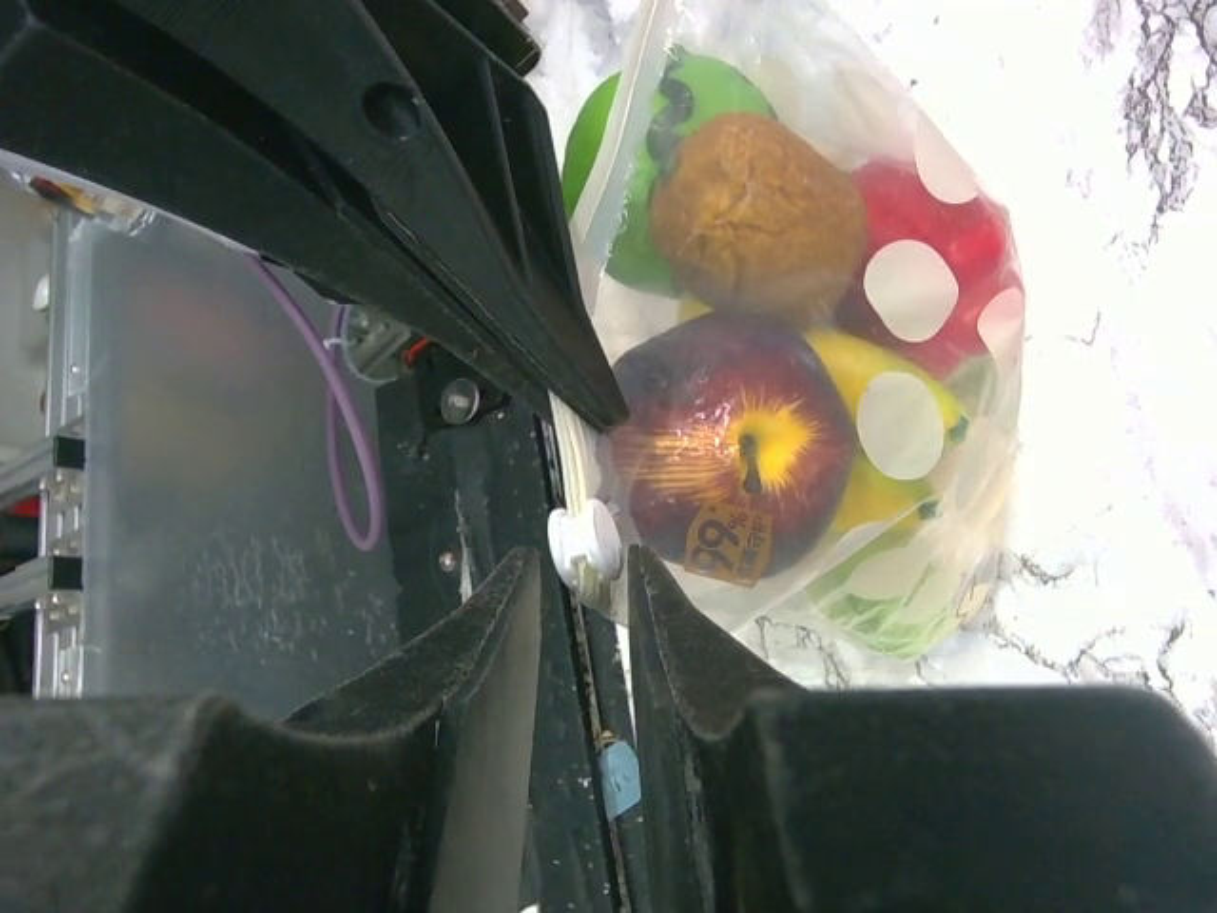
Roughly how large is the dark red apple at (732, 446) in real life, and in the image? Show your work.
True size ≈ 6.7 cm
Edges: (686, 324), (780, 569)
Size in pixels = √((780 - 686)² + (569 - 324)²) = 262 px
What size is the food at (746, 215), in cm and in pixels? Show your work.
True size ≈ 5.6 cm
Edges: (674, 171), (852, 280)
Size in pixels = √((852 - 674)² + (280 - 171)²) = 209 px
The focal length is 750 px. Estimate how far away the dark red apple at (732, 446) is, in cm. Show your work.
Distance from the camera = focal length · true size / size in pixels = 750 · 6.7 / 262 = 19.2 cm
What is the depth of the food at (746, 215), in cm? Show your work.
Distance from the camera = focal length · true size / size in pixels = 750 · 5.6 / 209 = 20.1 cm
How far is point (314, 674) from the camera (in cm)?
50.6
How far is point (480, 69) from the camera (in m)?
0.146
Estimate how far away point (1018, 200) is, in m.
0.338
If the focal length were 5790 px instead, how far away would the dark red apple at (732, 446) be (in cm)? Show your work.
Distance from the camera = focal length · true size / size in pixels = 5790 · 6.7 / 262 = 148.1 cm
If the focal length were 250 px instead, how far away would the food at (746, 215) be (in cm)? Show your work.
Distance from the camera = focal length · true size / size in pixels = 250 · 5.6 / 209 = 6.7 cm
